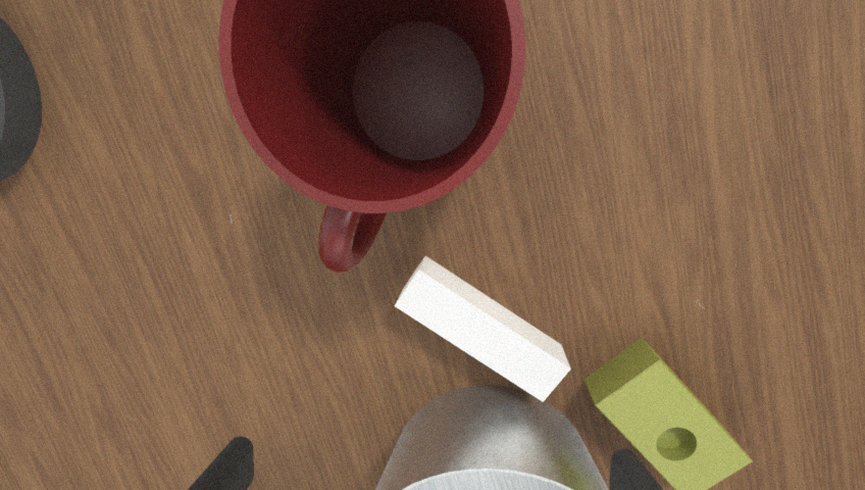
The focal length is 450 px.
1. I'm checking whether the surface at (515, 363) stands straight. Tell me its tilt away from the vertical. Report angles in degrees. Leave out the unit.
90
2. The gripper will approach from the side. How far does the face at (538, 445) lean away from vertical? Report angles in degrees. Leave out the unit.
5
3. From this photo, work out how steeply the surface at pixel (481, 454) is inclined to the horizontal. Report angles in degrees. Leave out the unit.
86
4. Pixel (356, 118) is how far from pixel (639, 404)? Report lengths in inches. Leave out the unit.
7
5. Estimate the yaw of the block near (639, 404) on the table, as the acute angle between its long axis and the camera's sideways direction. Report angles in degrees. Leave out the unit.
46
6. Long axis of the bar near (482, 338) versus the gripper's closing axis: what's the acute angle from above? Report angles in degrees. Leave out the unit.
32
